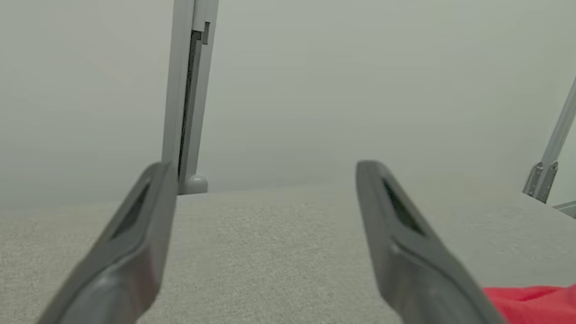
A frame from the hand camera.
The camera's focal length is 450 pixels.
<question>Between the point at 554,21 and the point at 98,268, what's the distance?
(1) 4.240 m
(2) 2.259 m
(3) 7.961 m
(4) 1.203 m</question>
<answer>4</answer>
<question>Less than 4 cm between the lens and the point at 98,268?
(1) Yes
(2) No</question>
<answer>2</answer>
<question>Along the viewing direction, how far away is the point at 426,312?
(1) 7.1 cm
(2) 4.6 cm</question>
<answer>1</answer>
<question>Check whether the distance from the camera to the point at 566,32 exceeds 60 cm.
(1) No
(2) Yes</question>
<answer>2</answer>
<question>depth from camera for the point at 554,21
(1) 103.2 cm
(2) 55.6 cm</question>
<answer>1</answer>
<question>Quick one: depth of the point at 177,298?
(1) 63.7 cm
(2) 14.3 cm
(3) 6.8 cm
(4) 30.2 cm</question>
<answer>4</answer>
